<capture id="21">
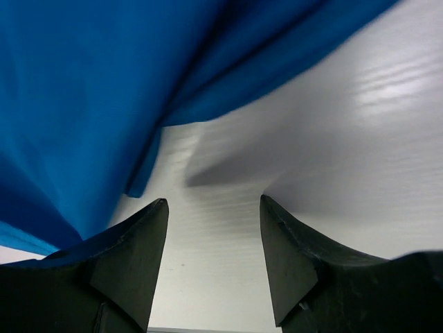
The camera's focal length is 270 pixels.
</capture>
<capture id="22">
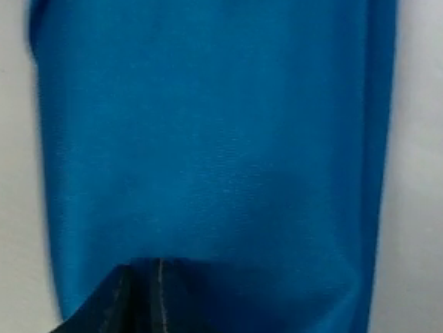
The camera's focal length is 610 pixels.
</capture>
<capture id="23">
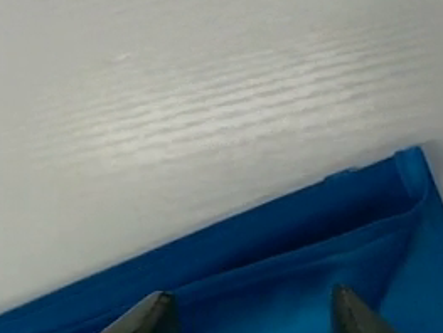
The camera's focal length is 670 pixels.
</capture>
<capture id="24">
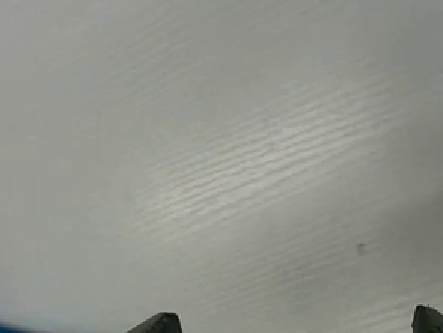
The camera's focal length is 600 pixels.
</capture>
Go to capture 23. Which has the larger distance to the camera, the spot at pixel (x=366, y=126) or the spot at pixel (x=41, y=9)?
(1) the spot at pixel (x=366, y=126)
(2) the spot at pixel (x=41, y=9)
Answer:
2
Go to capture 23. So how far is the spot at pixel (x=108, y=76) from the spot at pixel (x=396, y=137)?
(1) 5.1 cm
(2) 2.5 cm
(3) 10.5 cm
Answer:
3
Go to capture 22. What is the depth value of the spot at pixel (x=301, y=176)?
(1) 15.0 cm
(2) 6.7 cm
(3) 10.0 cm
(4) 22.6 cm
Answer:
1
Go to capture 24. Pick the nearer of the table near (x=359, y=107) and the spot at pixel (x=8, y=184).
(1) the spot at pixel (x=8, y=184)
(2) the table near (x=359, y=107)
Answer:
2
